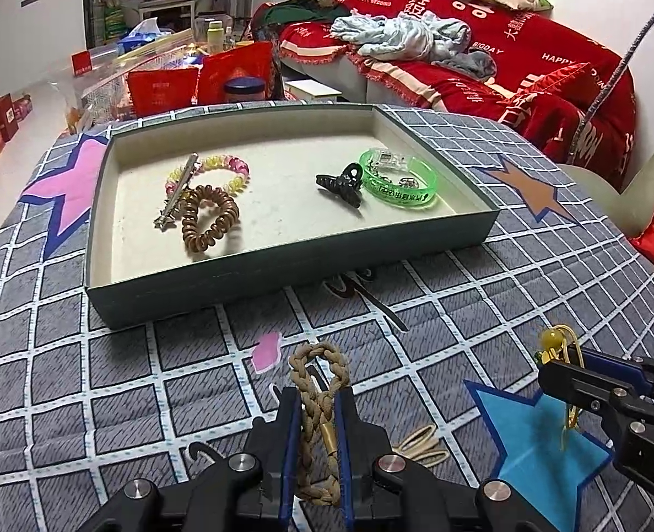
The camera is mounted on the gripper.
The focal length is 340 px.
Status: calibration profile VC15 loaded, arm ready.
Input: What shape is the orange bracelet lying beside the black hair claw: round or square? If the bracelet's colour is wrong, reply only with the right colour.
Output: Green
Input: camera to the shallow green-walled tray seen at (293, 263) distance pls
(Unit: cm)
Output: 18.9
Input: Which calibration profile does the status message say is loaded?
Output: Profile VC15
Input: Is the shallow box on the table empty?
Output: No, there are several accessories in it.
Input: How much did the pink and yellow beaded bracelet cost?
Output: Can't tell from the photo.
